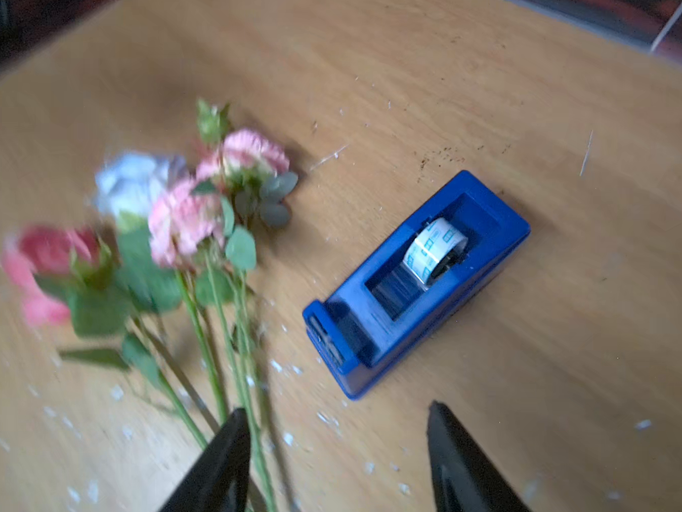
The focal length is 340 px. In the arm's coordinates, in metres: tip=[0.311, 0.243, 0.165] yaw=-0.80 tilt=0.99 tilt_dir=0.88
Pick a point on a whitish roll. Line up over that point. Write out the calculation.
Whitish roll: pixel (433, 243)
Going straight down, the gripper lands at: (366, 432)
Offset right in the image ~ 0.047 m
Offset up in the image ~ 0.091 m
Image right, in the arm's axes = (cos(yaw), sin(yaw)) = (cos(-0.80), sin(-0.80)) = (0.697, -0.717)
Image up, in the arm's axes = (-sin(yaw), cos(yaw)) = (0.717, 0.697)
Move = offset right * image right + offset up * image up = 0.047 * (0.697, -0.717) + 0.091 * (0.717, 0.697) = (0.098, 0.030) m
Goal = tip + move = (0.311, 0.243) + (0.098, 0.030) = (0.409, 0.273) m
Length of the move = sqrt(0.098**2 + 0.030**2) = 0.102 m
Lined up before the move (within 0.02 m)? 0.102 >= 0.02, so no
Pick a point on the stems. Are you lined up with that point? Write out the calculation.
Stems: pixel (208, 350)
Going straight down, the gripper lands at: (366, 432)
Offset right in the image ~ -0.122 m
Offset up in the image ~ 0.051 m
Image right, in the arm's axes = (cos(yaw), sin(yaw)) = (cos(-0.80), sin(-0.80)) = (0.697, -0.717)
Image up, in the arm's axes = (-sin(yaw), cos(yaw)) = (0.717, 0.697)
Move = offset right * image right + offset up * image up = -0.122 * (0.697, -0.717) + 0.051 * (0.717, 0.697) = (-0.048, 0.123) m
Goal = tip + move = (0.311, 0.243) + (-0.048, 0.123) = (0.263, 0.366) m
Length of the move = sqrt((-0.048)**2 + 0.123**2) = 0.132 m
Lined up (within 0.02 m)? 0.132 >= 0.02, so no
